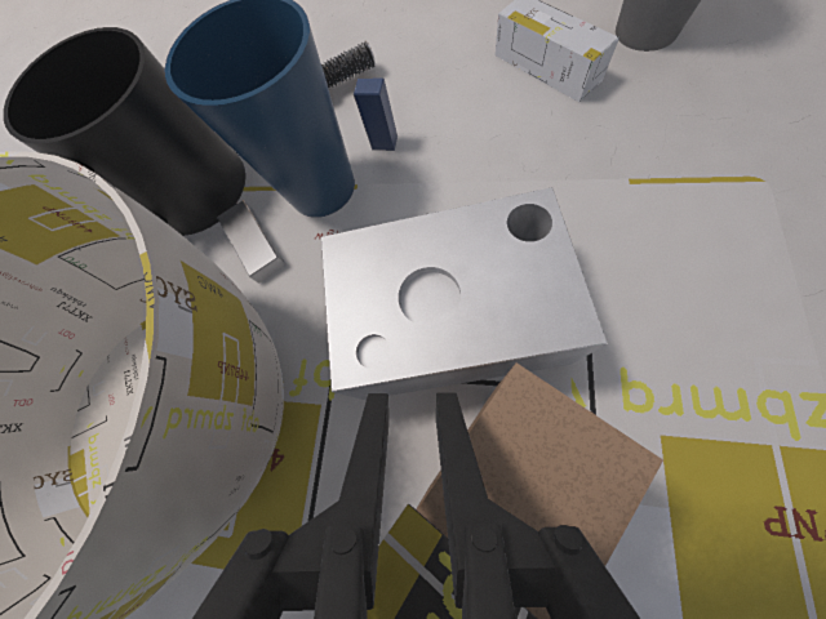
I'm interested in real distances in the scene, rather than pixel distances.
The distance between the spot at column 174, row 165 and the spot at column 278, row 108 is 10.6 centimetres.
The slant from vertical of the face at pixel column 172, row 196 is 0°.
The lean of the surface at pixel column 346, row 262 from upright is 90°.
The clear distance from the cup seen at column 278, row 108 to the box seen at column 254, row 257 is 2.6 centimetres.
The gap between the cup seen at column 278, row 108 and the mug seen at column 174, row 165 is 3.1 centimetres.
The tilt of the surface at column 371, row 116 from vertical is 0°.
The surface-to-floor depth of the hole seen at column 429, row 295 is 0.6 centimetres.
